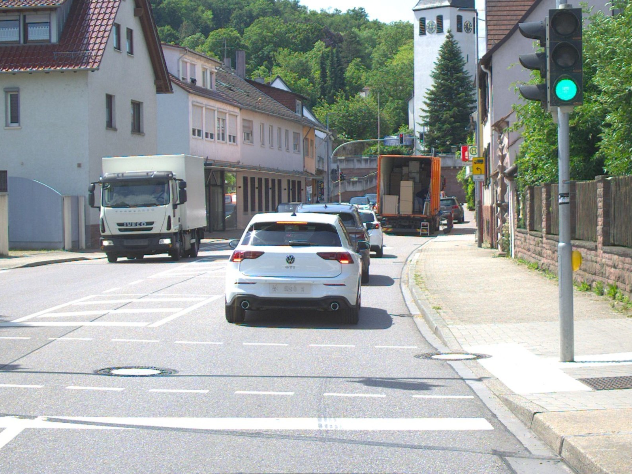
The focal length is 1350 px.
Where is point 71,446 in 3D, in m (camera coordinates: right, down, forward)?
(-1.55, 1.32, 8.58)

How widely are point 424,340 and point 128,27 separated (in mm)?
41626

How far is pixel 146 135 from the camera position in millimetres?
56899

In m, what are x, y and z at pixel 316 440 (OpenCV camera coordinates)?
(0.00, 1.33, 8.93)

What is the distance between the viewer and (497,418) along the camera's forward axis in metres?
9.84

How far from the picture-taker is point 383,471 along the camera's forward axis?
7.90 meters

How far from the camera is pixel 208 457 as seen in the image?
8.19 metres

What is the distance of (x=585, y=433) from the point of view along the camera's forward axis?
847cm

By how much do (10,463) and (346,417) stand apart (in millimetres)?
2767

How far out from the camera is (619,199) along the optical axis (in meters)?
20.6

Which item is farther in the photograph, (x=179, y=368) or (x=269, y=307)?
(x=269, y=307)

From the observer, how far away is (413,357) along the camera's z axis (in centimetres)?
1380

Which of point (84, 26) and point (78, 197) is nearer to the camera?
point (78, 197)

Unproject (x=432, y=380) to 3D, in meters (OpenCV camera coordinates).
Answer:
(1.03, 1.26, 11.96)

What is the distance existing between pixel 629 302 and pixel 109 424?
10.8m

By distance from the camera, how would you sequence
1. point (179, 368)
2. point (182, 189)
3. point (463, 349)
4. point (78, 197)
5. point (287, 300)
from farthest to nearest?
point (78, 197) → point (182, 189) → point (287, 300) → point (463, 349) → point (179, 368)

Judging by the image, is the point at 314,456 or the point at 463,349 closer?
the point at 314,456

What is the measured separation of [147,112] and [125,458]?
50.4 m

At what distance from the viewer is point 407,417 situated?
9794mm

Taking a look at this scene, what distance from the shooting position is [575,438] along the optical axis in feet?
27.3

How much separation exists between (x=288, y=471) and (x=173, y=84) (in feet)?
175

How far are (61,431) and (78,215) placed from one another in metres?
40.7

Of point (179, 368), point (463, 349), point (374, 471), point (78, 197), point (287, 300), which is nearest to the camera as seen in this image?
point (374, 471)
